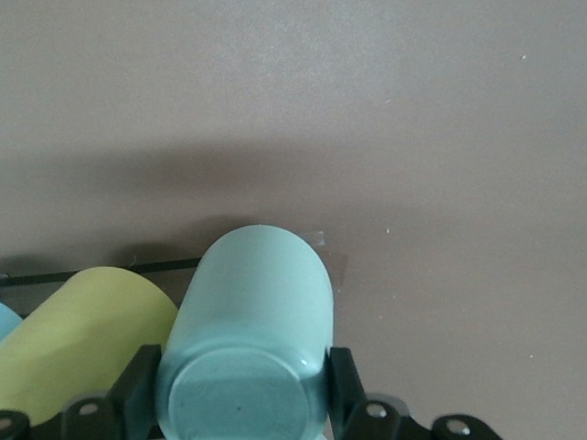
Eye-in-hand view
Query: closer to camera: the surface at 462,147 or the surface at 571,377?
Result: The surface at 462,147.
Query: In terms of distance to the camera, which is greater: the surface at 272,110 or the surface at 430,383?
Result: The surface at 430,383.
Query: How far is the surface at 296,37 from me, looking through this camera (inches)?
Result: 10.1 in.
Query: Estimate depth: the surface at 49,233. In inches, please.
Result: 10.8 in.
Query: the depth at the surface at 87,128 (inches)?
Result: 10.2 in.
